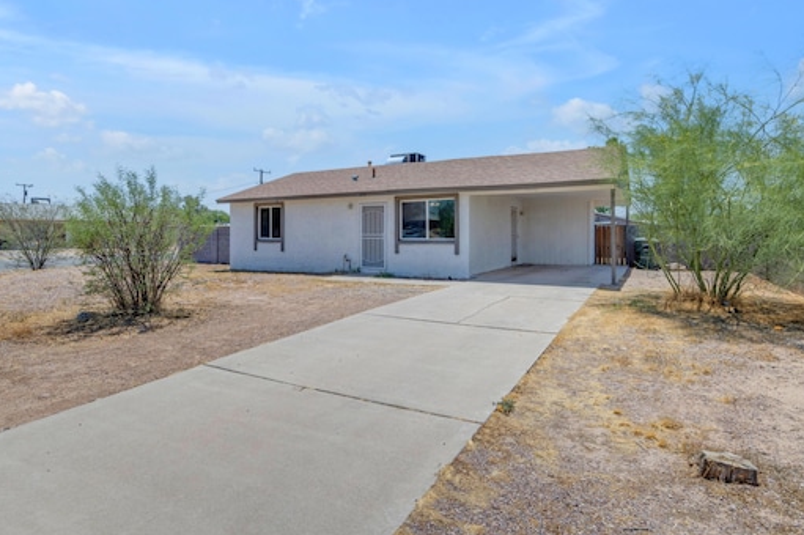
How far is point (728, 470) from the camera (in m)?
2.949
